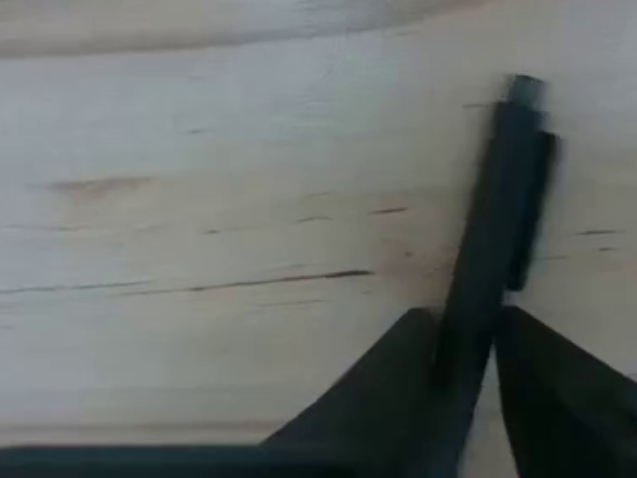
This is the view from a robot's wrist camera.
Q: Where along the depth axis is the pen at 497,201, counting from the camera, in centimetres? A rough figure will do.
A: about 9 centimetres
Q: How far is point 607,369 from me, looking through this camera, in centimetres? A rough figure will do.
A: about 7 centimetres
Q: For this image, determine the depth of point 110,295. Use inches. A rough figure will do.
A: about 5 inches
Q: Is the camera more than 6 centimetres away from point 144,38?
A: yes
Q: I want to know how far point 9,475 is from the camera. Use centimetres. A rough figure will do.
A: about 4 centimetres
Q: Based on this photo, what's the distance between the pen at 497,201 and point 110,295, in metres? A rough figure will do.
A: about 0.08 metres
